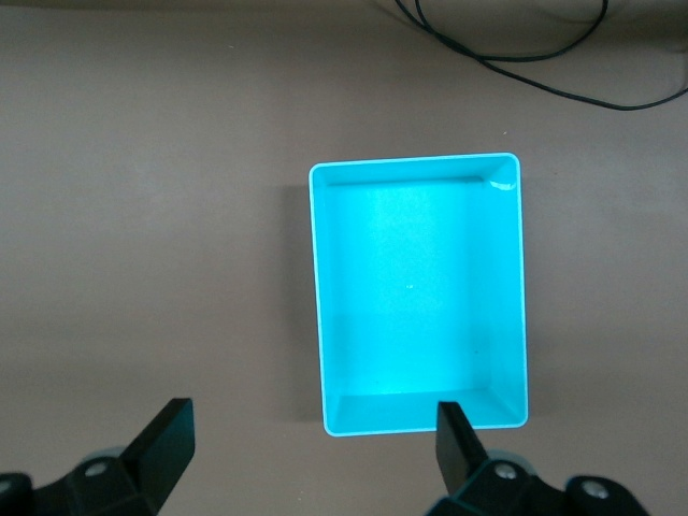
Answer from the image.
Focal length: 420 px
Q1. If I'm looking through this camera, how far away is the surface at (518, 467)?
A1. 4.2 inches.

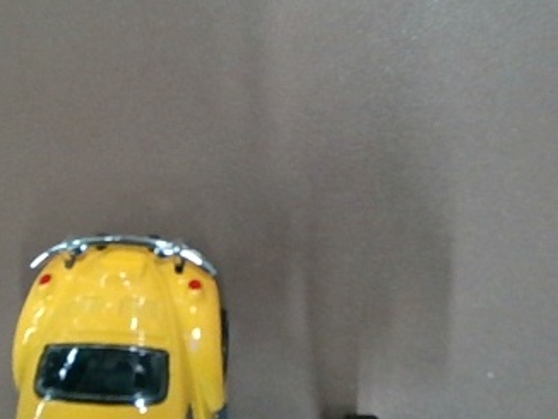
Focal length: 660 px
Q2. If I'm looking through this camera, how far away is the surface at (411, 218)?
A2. 6.0 inches.

